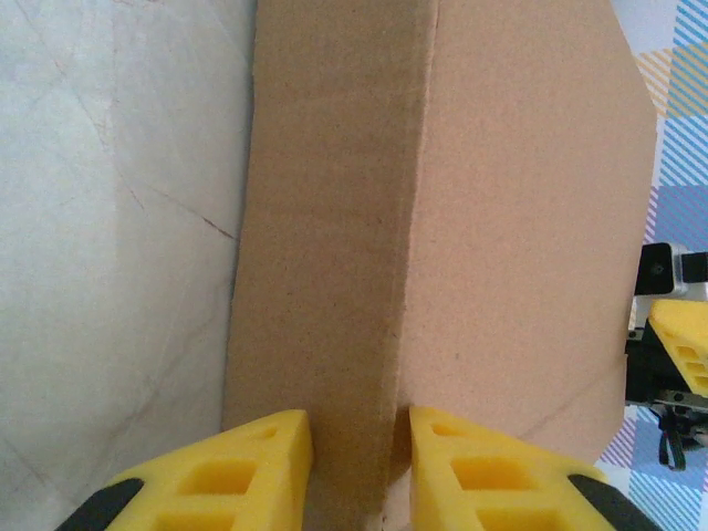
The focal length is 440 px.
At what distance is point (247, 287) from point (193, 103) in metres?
0.045

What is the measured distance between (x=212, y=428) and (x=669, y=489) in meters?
0.804

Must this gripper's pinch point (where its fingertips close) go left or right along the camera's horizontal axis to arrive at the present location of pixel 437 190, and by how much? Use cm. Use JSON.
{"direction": "right", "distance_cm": 1.8}

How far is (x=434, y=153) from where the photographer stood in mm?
88

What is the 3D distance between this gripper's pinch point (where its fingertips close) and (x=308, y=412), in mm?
10

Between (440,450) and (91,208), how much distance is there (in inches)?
3.08

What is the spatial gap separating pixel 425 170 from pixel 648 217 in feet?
2.168

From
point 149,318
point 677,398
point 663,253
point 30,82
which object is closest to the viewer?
point 30,82

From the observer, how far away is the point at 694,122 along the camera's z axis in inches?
21.93

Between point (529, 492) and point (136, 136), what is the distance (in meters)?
0.095

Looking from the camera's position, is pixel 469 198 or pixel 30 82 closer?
pixel 30 82

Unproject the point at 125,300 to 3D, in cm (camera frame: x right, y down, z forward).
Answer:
(-4.7, 0.7, 9.1)

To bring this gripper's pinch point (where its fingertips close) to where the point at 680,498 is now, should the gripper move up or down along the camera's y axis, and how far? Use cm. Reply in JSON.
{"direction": "down", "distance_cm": 31.0}

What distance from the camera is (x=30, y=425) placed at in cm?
7.9

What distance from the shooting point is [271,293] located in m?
0.102

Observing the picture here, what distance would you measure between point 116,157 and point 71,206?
0.013 m

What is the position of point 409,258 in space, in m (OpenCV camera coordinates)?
(0.012, -0.002, 0.083)

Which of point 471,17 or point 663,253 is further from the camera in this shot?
point 663,253

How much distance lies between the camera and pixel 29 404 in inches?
3.09

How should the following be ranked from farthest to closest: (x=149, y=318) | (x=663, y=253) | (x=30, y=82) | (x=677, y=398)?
(x=663, y=253)
(x=677, y=398)
(x=149, y=318)
(x=30, y=82)

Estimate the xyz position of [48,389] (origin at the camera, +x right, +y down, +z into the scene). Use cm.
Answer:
(-5.6, 2.3, 8.1)

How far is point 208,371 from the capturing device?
0.109 metres

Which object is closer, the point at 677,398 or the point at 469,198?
the point at 469,198

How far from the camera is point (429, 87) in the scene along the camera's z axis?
0.266ft

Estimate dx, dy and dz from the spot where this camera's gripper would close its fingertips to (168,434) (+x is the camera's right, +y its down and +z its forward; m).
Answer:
(-0.043, 0.004, 0.009)

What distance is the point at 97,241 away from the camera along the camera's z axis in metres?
0.086

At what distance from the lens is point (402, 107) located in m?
0.082
